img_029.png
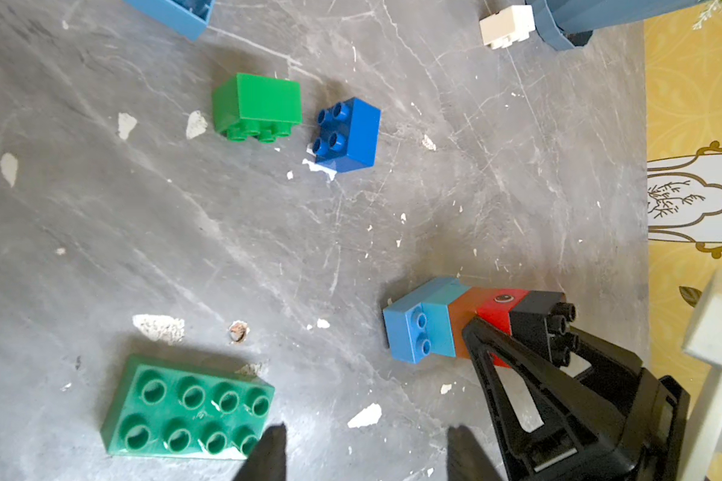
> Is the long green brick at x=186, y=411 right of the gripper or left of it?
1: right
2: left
2
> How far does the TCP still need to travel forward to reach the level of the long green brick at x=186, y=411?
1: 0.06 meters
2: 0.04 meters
1
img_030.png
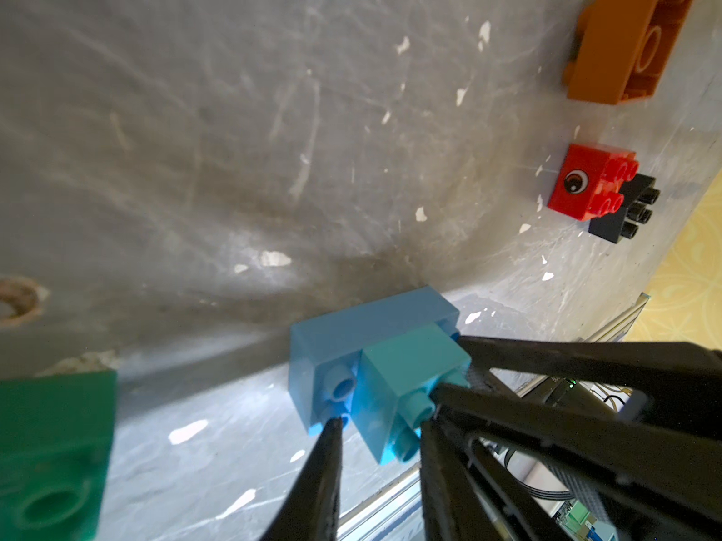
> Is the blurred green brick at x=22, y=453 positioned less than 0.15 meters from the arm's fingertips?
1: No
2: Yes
2
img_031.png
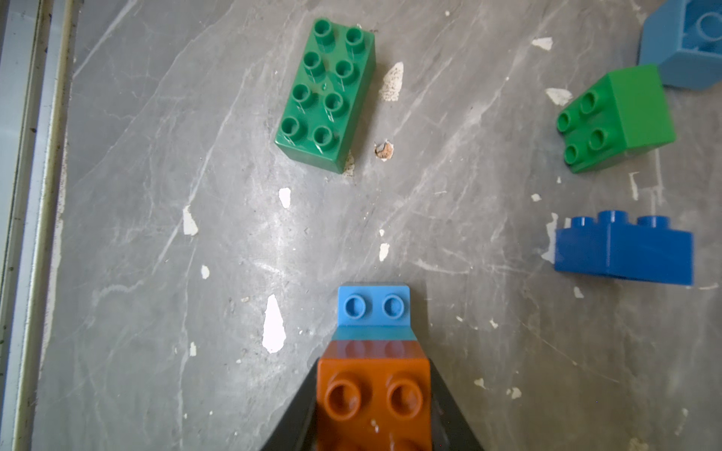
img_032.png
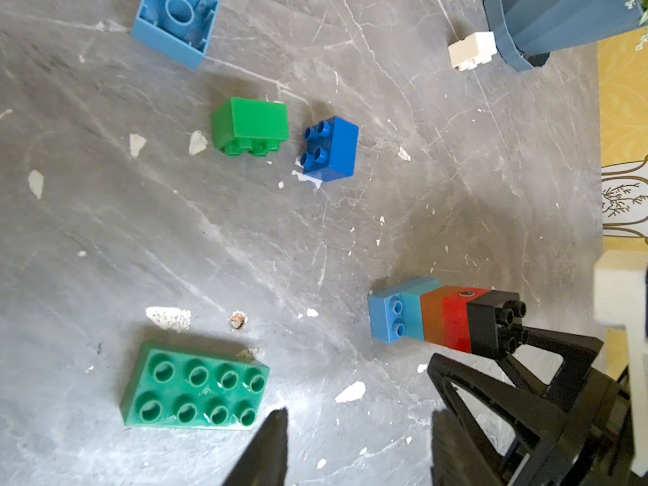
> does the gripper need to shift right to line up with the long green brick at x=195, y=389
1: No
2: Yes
1
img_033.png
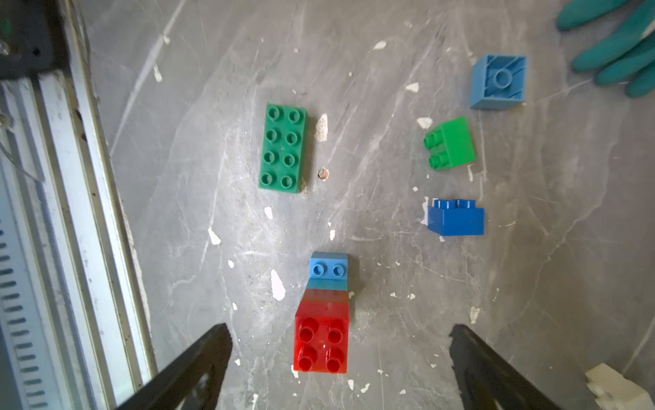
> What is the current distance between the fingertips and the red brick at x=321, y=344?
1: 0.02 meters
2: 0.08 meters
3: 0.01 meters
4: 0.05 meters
4
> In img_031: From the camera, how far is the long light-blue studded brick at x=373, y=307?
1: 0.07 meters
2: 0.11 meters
2
